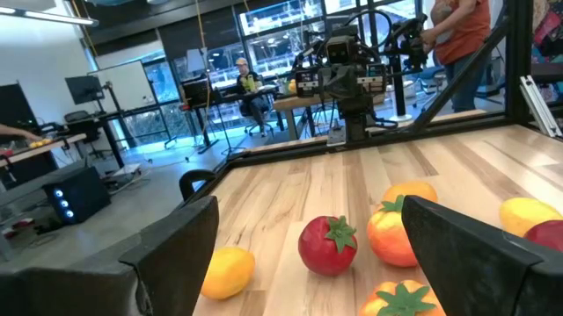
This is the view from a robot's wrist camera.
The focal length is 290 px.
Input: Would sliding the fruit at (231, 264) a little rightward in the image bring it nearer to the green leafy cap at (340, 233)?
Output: yes
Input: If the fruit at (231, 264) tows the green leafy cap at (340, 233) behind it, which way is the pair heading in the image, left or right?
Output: left
